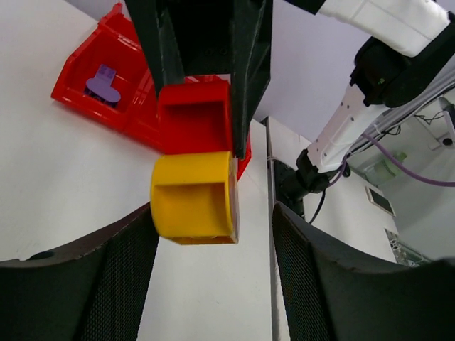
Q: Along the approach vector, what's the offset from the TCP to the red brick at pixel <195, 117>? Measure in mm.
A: 19 millimeters
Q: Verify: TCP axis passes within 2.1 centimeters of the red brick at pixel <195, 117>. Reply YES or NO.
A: NO
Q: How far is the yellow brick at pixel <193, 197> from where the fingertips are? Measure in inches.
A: 1.6 inches
